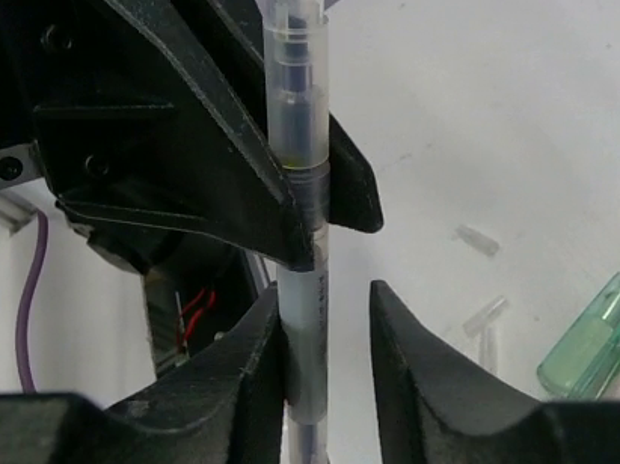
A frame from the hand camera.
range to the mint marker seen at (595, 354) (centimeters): 33
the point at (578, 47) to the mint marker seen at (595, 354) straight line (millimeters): 249
